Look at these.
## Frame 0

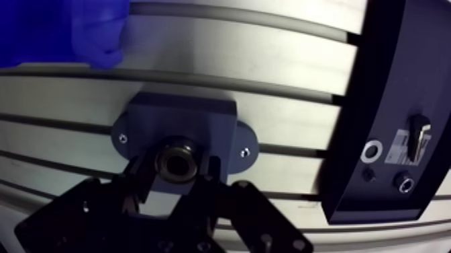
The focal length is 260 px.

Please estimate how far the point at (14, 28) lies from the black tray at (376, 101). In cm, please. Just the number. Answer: 27.3
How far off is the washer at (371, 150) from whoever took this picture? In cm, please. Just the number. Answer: 19.9
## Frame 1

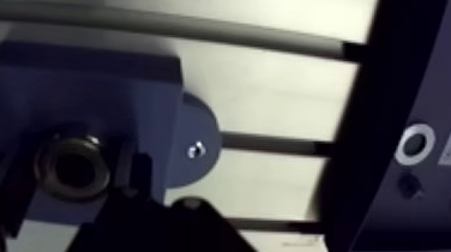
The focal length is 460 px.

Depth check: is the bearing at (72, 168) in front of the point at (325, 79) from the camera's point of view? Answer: yes
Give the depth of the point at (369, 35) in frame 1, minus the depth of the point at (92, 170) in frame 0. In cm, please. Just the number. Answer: -4.0
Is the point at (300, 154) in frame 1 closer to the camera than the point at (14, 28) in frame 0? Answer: no
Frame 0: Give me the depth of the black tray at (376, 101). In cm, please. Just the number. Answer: 15.6
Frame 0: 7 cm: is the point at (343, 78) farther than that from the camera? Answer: yes
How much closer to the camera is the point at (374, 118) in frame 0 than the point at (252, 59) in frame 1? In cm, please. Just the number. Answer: 3.2
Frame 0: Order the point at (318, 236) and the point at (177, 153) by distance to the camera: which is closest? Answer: point at (177, 153)
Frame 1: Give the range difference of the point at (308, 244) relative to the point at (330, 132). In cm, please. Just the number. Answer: 3.8
